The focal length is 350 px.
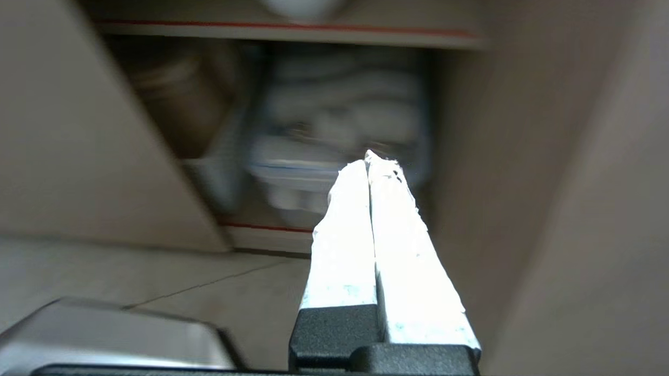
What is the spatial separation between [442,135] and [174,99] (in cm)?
43.0

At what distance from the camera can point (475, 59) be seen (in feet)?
1.265

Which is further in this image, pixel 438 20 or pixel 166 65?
pixel 166 65

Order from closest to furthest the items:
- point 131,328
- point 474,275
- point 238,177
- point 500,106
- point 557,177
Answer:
1. point 557,177
2. point 500,106
3. point 474,275
4. point 131,328
5. point 238,177

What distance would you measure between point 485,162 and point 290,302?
0.531 metres

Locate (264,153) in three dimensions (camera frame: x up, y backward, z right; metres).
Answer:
(0.057, -0.582, -0.114)

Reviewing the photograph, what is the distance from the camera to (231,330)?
0.708m

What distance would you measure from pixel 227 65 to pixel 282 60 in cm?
10.9

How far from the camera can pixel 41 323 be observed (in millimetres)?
487

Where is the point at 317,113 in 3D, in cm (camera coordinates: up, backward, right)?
(13.7, -64.0, -3.0)

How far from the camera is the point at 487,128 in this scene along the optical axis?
13.13 inches

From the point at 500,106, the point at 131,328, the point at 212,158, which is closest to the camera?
the point at 500,106

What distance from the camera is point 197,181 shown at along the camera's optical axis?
2.152ft

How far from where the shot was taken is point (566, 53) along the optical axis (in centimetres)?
20.1

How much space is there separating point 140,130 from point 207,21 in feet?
0.532

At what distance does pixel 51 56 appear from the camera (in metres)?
0.356

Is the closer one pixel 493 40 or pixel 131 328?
pixel 493 40

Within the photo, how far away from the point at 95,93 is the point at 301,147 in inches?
11.51

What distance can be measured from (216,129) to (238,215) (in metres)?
0.198

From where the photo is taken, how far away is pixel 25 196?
621 mm

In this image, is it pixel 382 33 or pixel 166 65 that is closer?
pixel 382 33

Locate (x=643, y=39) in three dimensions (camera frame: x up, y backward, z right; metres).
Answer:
(0.064, -0.148, 0.134)

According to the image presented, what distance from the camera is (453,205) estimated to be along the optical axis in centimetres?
46.5
